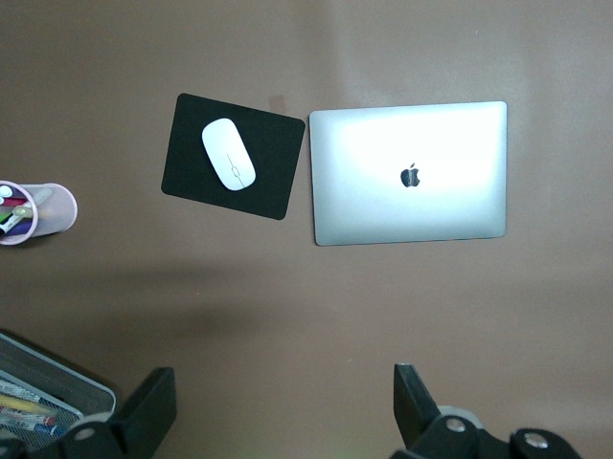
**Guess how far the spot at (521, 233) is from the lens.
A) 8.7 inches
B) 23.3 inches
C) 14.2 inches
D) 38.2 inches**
B

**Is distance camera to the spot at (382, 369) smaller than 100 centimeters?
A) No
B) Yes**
B

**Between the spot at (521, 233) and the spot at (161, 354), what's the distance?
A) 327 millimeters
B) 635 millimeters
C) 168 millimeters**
B

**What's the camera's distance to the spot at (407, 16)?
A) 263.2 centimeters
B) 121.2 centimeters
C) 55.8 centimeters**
C

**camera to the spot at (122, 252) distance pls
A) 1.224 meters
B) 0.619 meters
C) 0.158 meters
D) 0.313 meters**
B

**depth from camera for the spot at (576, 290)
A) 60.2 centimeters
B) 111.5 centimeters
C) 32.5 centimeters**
A

